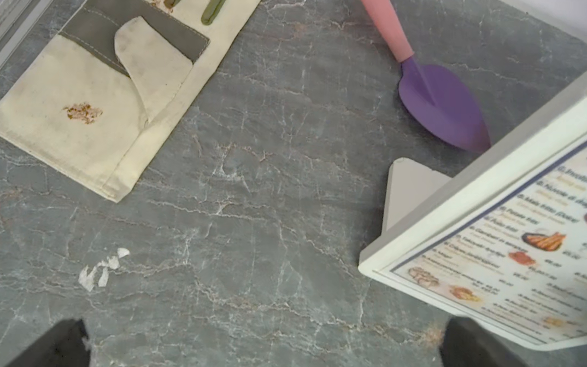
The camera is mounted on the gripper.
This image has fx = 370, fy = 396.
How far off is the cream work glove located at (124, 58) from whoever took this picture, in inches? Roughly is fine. 12 in
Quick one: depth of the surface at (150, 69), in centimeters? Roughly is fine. 31 cm
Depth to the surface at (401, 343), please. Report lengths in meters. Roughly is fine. 0.32 m
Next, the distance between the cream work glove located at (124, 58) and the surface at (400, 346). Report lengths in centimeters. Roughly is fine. 32 cm
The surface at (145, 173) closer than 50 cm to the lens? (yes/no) Yes
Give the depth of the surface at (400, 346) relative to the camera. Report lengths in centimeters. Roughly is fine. 32 cm
